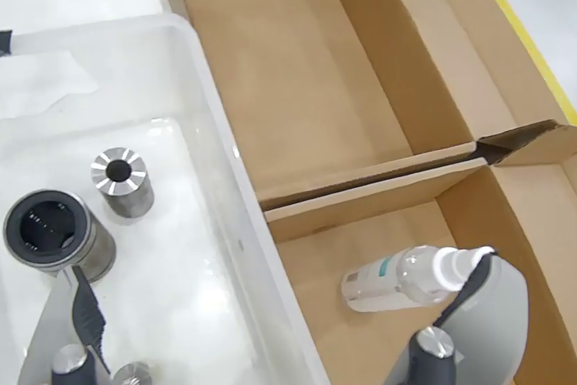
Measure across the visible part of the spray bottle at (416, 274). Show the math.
Real span: about 3.9 cm
Endpoints: (413, 247), (421, 307)
Span in the image = sqrt((421 - 413)^2 + (307 - 247)^2) = 61 px
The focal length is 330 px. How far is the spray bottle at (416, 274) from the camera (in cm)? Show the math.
Distance from the camera = focal length * real span / span in the image = 330 * 3.9 / 61 = 21.1 cm
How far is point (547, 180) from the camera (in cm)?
34.0
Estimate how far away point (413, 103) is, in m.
0.335
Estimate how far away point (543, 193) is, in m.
0.319
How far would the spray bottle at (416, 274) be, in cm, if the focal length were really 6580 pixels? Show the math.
Distance from the camera = focal length * real span / span in the image = 6580 * 3.9 / 61 = 420.7 cm
